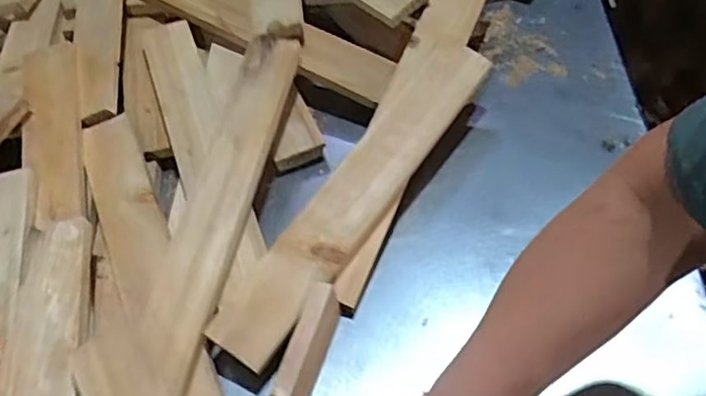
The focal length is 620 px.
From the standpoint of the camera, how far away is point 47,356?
0.626 meters

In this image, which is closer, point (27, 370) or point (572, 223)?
point (572, 223)

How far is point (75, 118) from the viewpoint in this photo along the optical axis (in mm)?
832

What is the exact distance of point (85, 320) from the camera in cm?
64.8

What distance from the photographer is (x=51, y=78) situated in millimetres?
867

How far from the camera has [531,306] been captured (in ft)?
1.342

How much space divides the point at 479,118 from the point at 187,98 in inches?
15.54

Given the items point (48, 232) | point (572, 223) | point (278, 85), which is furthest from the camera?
point (278, 85)

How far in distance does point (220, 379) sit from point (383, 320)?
0.595 feet

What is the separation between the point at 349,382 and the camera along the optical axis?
2.078ft

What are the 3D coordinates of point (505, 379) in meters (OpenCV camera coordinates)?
(0.100, 0.119, 0.408)

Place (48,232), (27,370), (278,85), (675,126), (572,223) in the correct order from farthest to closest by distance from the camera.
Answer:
1. (278,85)
2. (48,232)
3. (27,370)
4. (572,223)
5. (675,126)

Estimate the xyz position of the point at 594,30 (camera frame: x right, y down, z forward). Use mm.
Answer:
(344, -239, 885)

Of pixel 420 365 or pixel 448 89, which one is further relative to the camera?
pixel 448 89

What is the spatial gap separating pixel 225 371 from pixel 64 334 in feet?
0.552

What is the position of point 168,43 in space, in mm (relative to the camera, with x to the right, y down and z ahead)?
(-268, -225, 900)

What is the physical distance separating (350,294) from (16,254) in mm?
374

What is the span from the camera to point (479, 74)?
2.597ft

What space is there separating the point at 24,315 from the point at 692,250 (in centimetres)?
62.0

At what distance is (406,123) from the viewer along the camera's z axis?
0.739 metres

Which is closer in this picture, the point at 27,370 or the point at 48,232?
the point at 27,370

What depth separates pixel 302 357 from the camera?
1.889ft

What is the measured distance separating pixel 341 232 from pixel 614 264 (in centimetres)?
34.2
